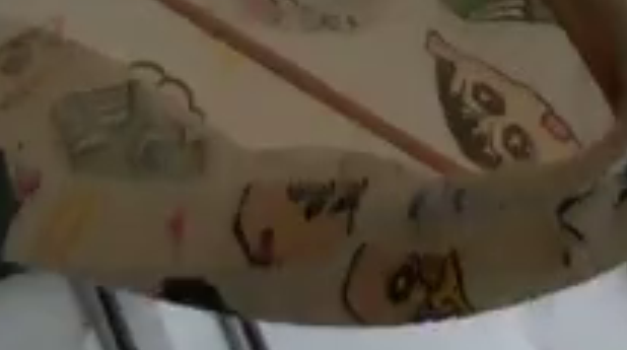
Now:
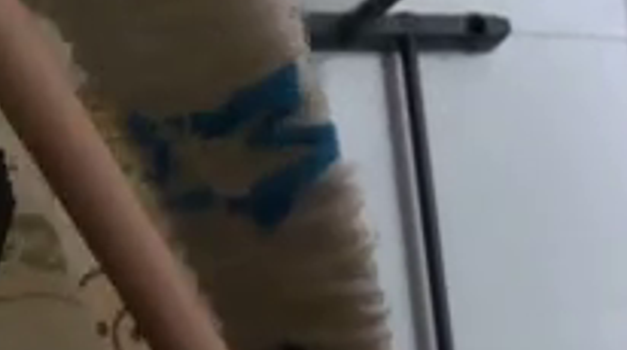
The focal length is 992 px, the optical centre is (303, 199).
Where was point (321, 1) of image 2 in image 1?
hidden
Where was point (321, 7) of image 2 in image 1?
hidden
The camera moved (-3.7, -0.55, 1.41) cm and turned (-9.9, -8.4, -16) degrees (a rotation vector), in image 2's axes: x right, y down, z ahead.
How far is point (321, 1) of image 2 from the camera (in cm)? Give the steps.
In image 1: hidden, so can't triangulate
Depth by eye: about 96.9 cm
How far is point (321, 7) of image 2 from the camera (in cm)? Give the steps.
In image 1: hidden, so can't triangulate
Depth by eye: about 97.3 cm
